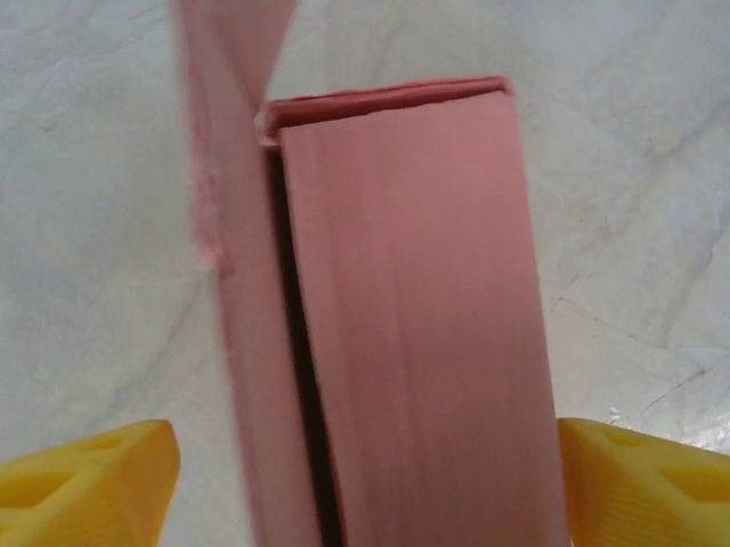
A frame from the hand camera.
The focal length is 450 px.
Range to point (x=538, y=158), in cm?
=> 16.9
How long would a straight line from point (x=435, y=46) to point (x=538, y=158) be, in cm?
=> 5.9
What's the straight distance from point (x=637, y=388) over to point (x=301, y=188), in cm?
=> 16.0
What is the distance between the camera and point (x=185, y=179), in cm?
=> 18.6
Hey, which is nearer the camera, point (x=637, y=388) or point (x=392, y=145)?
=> point (x=392, y=145)
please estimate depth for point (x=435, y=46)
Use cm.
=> 17.2
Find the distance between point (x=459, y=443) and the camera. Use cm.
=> 7.2
